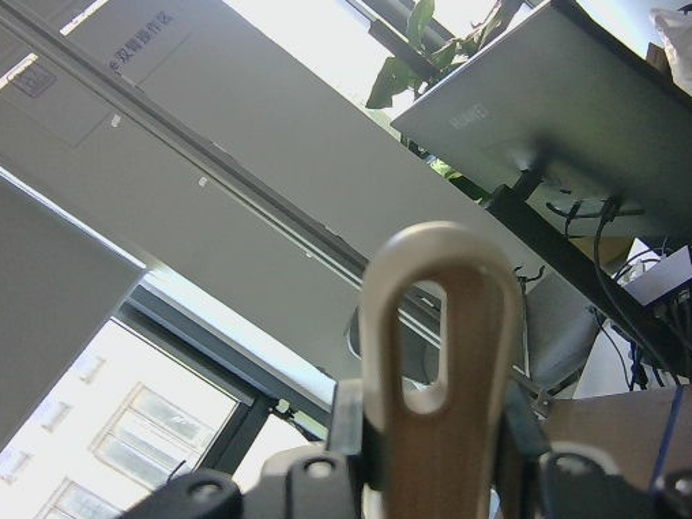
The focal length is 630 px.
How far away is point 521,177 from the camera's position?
2.716 ft

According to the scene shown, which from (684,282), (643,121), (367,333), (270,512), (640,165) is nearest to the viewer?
(270,512)

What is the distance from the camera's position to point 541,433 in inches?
4.90

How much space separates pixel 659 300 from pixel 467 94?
35.3 centimetres

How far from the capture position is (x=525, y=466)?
116 mm

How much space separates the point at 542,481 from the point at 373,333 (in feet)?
0.140

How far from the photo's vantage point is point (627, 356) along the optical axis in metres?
0.876

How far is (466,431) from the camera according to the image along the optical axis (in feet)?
0.444

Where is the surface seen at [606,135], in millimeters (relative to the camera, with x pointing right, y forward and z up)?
(265, 630, 126)

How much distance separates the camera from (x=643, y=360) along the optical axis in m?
0.808

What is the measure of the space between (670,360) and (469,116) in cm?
37.9

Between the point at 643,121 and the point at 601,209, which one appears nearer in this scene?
the point at 643,121

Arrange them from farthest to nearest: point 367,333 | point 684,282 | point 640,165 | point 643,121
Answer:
point 684,282 > point 640,165 > point 643,121 > point 367,333

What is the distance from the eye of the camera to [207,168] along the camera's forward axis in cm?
90.2

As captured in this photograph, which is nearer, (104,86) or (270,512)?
(270,512)

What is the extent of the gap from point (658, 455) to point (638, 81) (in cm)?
35.3

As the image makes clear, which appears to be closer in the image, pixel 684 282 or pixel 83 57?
pixel 684 282

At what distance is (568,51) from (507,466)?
0.487 metres

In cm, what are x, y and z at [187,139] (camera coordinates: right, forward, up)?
(-22.0, 89.3, 16.7)

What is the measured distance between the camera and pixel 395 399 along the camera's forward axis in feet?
0.431

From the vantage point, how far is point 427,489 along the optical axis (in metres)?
0.139

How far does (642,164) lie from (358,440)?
0.615 meters

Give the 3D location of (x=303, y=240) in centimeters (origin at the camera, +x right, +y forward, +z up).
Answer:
(-6.3, 94.0, 2.8)
